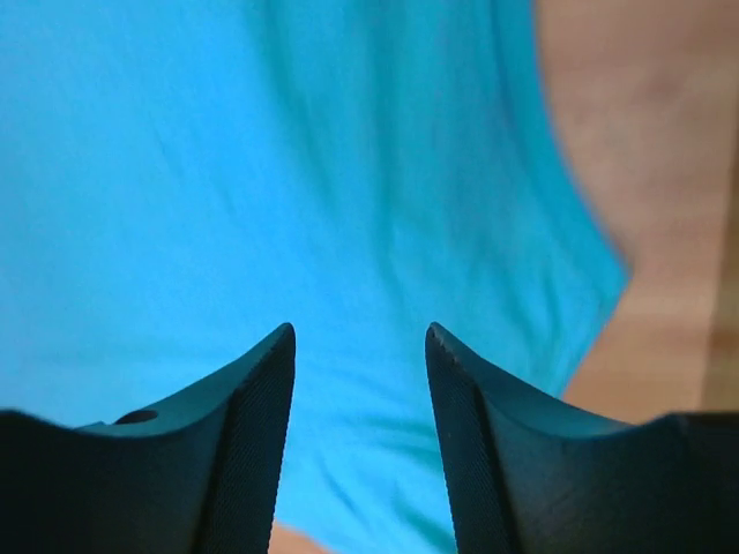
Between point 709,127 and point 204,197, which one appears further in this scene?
point 204,197

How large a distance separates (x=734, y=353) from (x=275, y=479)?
20.3cm

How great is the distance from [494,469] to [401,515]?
0.274 metres

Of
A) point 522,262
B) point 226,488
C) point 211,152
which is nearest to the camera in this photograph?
point 226,488

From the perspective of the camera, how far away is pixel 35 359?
14.04 inches

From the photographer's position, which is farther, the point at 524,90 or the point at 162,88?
the point at 162,88

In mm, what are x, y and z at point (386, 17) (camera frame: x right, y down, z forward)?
(8, -99, 171)

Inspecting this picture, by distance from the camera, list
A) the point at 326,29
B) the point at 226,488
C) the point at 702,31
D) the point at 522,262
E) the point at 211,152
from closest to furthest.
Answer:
the point at 226,488
the point at 702,31
the point at 326,29
the point at 522,262
the point at 211,152

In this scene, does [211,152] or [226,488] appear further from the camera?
[211,152]

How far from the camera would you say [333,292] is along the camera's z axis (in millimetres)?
239

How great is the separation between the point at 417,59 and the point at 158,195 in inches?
6.15

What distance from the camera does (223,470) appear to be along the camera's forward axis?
73 millimetres

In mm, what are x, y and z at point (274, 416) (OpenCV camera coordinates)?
(-23, 35, 112)

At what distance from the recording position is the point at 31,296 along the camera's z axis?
31.8 cm

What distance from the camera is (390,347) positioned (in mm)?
245

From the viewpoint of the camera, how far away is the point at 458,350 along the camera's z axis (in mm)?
118

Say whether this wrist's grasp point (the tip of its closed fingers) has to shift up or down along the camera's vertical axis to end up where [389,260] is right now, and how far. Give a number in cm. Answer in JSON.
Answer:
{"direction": "up", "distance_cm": 2.8}

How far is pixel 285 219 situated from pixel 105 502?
189 millimetres

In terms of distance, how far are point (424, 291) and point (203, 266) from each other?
5.03 inches

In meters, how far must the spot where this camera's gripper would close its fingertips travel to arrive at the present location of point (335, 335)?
0.105

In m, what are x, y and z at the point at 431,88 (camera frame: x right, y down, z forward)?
(0.027, -0.075, 0.178)

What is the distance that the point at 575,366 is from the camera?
22.0cm

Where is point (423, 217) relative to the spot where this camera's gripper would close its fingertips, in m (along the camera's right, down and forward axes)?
(0.028, -0.047, 0.056)

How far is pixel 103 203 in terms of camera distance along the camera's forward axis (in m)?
0.258

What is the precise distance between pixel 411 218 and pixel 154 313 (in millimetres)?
184

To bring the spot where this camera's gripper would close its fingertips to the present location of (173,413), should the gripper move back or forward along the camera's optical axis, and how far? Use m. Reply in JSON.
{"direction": "back", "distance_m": 0.072}

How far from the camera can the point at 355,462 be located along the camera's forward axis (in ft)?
0.976
